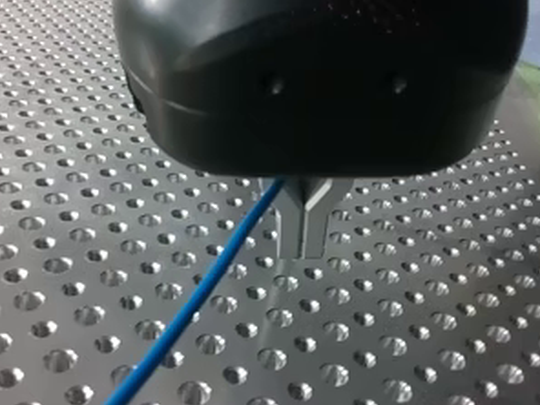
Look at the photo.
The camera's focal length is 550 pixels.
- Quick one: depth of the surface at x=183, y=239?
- Around 221 millimeters
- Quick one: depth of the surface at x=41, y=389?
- Around 149 millimeters
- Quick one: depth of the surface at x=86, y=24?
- Around 449 millimeters
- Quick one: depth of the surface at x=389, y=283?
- Around 226 millimeters
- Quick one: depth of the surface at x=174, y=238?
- Around 222 millimeters
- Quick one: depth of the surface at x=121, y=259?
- Around 203 millimeters
